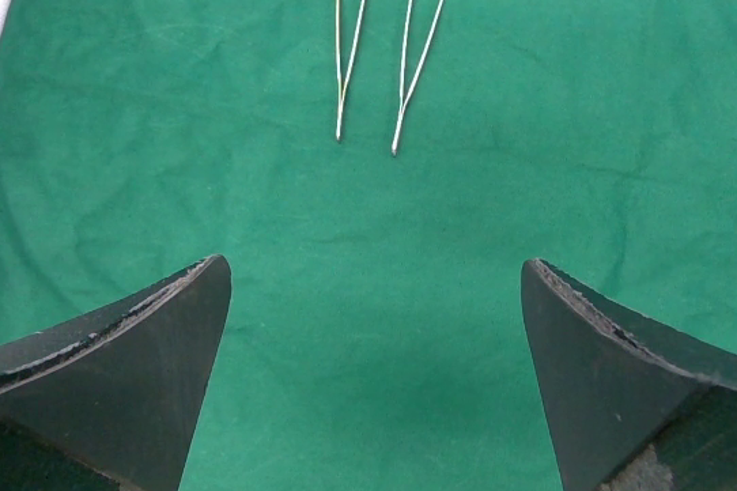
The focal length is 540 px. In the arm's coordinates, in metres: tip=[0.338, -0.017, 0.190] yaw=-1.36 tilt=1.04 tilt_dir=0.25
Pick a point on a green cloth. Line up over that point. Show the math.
Green cloth: at (619, 116)
Going straight down, the gripper lands at: (404, 280)
Error right in the picture ≈ 0.129 m
Error up in the picture ≈ 0.099 m
Picture right, in the arm's axes = (cos(yaw), sin(yaw)) = (cos(-1.36), sin(-1.36)) = (0.209, -0.978)
Picture up, in the arm's axes = (-sin(yaw), cos(yaw)) = (0.978, 0.209)
Move = error right * picture right + error up * picture up = 0.129 * (0.209, -0.978) + 0.099 * (0.978, 0.209) = (0.124, -0.105) m
New position = tip + move = (0.338, -0.017) + (0.124, -0.105) = (0.462, -0.122) m
Distance to move = sqrt(0.124^2 + (-0.105)^2) = 0.162 m
Lined up already (within 0.02 m)? 0.162 >= 0.02, so no
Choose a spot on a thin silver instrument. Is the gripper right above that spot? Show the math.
Thin silver instrument: at (340, 82)
Going straight down, the gripper lands at: (404, 280)
Error right in the picture ≈ -0.041 m
Error up in the picture ≈ 0.122 m
Picture right, in the arm's axes = (cos(yaw), sin(yaw)) = (cos(-1.36), sin(-1.36)) = (0.209, -0.978)
Picture up, in the arm's axes = (-sin(yaw), cos(yaw)) = (0.978, 0.209)
Move = error right * picture right + error up * picture up = -0.041 * (0.209, -0.978) + 0.122 * (0.978, 0.209) = (0.111, 0.066) m
New position = tip + move = (0.338, -0.017) + (0.111, 0.066) = (0.449, 0.049) m
Distance to move = sqrt(0.111^2 + 0.066^2) = 0.129 m
Lined up (within 0.02 m)? 0.129 >= 0.02, so no
